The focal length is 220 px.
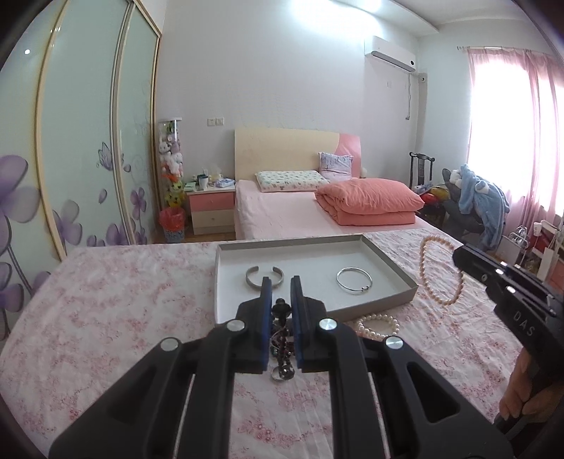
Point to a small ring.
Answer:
[280,373]

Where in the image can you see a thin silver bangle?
[353,280]

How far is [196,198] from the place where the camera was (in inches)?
75.90

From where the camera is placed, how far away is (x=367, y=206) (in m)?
1.29

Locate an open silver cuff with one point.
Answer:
(264, 277)

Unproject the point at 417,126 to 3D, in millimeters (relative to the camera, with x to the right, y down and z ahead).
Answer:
(2069, -1574, 2532)

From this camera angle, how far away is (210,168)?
2.17m

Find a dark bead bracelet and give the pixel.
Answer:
(281, 310)

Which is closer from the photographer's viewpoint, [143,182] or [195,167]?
[143,182]

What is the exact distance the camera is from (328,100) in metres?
2.15

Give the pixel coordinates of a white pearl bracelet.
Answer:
(378, 325)

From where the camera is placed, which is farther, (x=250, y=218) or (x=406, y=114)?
(x=406, y=114)

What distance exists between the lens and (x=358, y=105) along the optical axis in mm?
2238

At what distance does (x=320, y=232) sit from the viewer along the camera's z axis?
1265 millimetres

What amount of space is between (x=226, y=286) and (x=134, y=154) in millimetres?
1757

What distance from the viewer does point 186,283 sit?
354mm

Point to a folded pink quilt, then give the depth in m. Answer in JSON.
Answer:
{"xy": [370, 201], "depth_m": 1.294}

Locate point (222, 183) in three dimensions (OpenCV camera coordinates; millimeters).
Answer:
(-576, -467, 2066)

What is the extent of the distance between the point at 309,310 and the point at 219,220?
207.6 cm

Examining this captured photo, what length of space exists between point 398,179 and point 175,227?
2.99 metres

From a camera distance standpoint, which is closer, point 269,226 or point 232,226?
point 269,226

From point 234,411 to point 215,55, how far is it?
8.493 feet

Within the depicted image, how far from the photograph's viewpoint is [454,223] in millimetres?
1666
